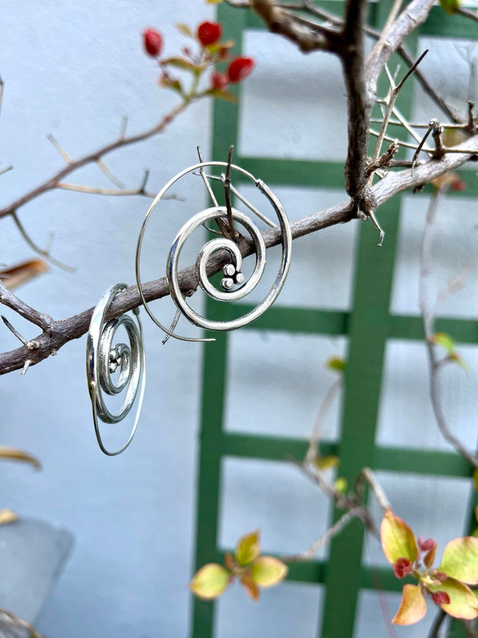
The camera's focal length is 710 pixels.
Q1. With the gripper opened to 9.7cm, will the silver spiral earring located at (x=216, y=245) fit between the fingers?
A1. Yes.

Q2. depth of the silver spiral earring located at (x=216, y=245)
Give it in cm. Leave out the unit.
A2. 15.5

